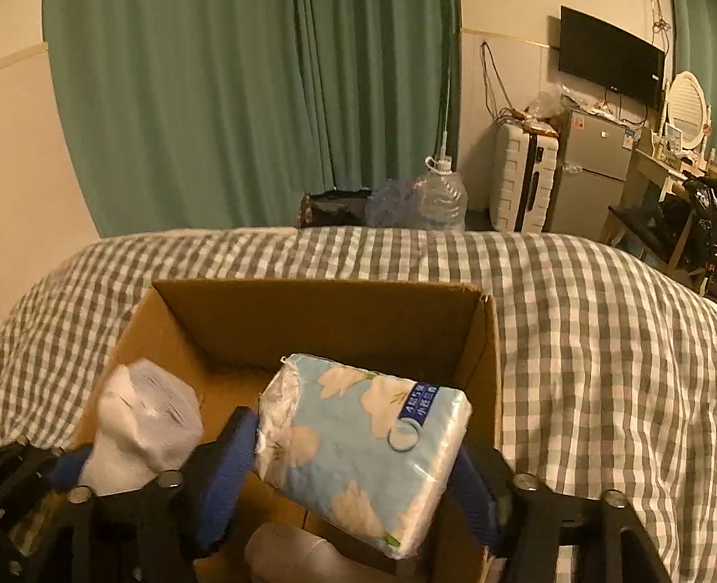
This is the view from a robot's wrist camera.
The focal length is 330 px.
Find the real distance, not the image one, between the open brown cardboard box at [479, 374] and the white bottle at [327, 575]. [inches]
5.2 inches
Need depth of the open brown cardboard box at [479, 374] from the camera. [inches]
6.1 inches
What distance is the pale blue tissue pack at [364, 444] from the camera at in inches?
3.5 inches
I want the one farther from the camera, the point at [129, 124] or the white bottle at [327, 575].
the point at [129, 124]
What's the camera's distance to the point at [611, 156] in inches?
48.1 inches
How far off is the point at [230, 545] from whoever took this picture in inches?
6.6 inches
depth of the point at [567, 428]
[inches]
6.8 inches
